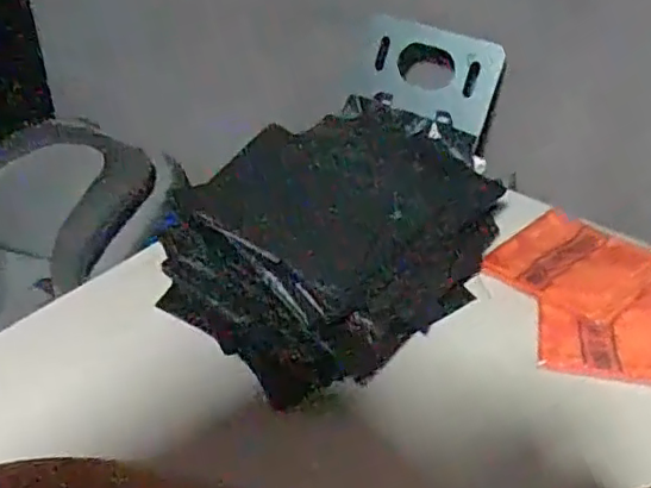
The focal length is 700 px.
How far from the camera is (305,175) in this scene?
0.666 m

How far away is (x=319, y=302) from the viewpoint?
52.0 centimetres

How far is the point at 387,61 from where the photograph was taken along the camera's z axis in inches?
28.08

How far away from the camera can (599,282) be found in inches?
23.67

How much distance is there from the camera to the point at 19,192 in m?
1.118

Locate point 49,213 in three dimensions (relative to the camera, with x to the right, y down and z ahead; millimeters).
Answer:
(-451, -50, 1149)

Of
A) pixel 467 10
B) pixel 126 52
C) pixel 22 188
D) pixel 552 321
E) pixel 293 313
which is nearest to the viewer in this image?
pixel 293 313

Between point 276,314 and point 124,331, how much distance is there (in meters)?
0.132

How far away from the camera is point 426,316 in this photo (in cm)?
58.0

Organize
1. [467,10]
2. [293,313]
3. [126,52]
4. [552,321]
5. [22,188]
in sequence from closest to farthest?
[293,313] → [552,321] → [467,10] → [126,52] → [22,188]

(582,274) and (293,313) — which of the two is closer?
(293,313)

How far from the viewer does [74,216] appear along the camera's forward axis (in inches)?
45.26

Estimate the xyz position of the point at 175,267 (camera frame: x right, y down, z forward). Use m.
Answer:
(-0.118, 0.018, 0.555)

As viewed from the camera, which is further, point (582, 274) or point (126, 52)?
point (126, 52)

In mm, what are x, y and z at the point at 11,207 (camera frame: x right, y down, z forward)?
(-510, -59, 1142)

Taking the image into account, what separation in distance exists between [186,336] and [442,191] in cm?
27.8

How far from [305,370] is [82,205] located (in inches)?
28.30

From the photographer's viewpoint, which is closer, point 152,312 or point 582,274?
point 152,312

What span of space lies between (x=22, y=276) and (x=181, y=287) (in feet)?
2.650

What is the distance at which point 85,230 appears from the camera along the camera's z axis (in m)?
1.176

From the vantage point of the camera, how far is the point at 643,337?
558mm

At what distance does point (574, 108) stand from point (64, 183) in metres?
0.767

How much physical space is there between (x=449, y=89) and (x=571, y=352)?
0.297 metres
